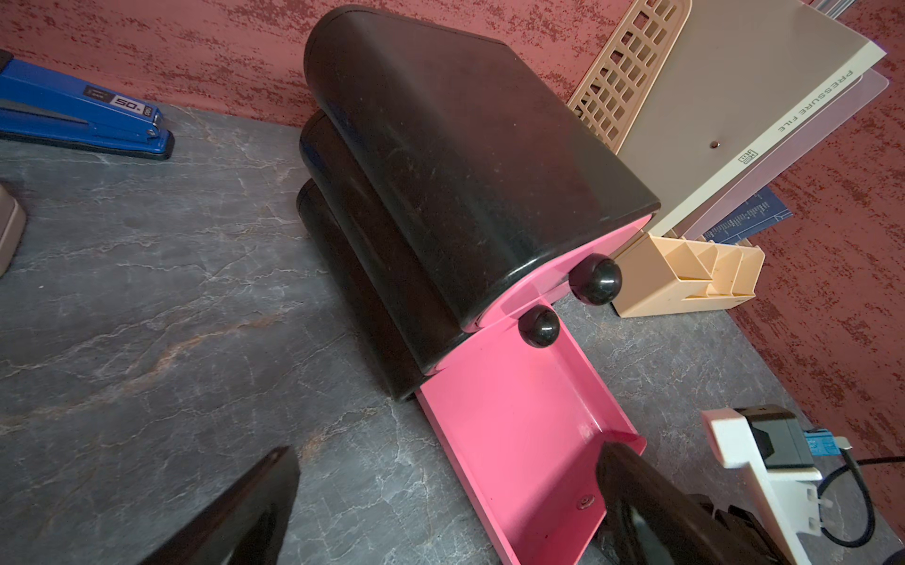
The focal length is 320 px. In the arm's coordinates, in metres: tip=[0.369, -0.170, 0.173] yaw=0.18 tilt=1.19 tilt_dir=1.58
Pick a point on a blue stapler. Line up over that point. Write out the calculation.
Blue stapler: pixel (105, 112)
Where the gripper would land: (352, 513)
Error right in the picture ≈ -0.253 m
Error up in the picture ≈ 0.244 m
Picture right, in the arm's axes = (cos(yaw), sin(yaw)) = (cos(0.18), sin(0.18)) = (0.984, 0.179)
Picture up, in the arm's axes = (-sin(yaw), cos(yaw)) = (-0.179, 0.984)
Move = error right · picture right + error up · picture up = -0.253 · (0.984, 0.179) + 0.244 · (-0.179, 0.984) = (-0.293, 0.195) m
Target = tip + move = (0.369, -0.170) + (-0.293, 0.195) = (0.076, 0.025) m
Length of the move = √((-0.293)² + 0.195²) = 0.352 m
Lined up to begin with (within 0.02 m)? 0.352 ≥ 0.02, so no
